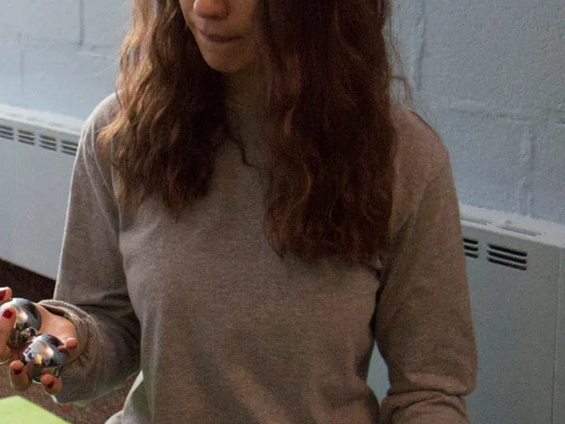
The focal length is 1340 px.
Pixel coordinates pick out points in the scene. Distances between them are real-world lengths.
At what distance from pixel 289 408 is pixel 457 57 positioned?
81 cm

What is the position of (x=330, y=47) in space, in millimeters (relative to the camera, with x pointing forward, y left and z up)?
(1219, -43, 148)

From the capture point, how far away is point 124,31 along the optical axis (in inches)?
95.9

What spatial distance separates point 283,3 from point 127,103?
0.75ft

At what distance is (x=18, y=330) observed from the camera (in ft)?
3.84

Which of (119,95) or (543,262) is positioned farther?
(543,262)

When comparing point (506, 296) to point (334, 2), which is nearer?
point (334, 2)

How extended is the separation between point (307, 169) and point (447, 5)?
753 mm

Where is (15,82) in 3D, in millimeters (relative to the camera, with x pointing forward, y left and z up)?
(2795, 563, 273)

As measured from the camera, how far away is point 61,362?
1.18m

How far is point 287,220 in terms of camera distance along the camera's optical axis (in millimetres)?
1221

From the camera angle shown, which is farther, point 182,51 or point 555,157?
point 555,157

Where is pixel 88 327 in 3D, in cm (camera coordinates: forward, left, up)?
(128, 19, -11)

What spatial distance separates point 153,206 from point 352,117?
0.69 feet

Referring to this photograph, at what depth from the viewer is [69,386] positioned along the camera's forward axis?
1.26 meters

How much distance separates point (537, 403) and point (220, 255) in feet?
2.26

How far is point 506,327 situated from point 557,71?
34 centimetres

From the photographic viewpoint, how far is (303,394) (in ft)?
4.05

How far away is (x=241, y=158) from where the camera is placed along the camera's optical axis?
4.23ft

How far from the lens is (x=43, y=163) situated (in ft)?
8.53

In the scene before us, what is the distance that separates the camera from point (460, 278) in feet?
4.18
